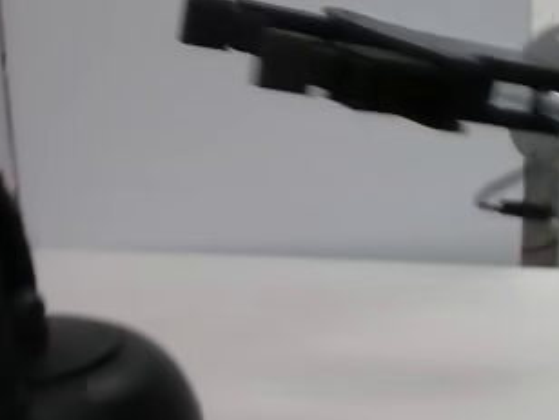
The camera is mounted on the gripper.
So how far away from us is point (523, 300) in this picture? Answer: 74.1 cm
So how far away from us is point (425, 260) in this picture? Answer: 85.5 cm
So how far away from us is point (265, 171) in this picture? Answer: 86.3 cm
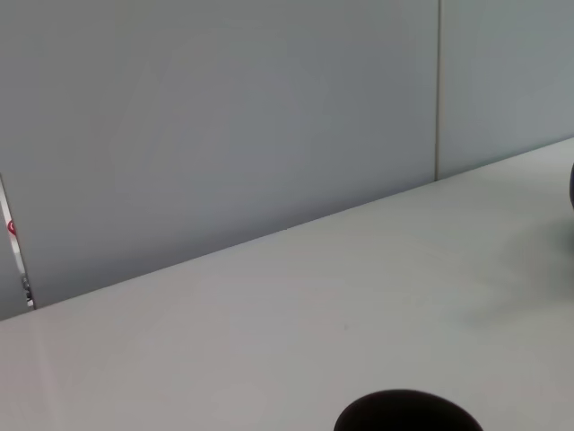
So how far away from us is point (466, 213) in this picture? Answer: 47.5 cm
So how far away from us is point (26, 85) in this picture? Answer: 35.8 cm
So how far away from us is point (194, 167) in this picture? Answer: 43.4 cm
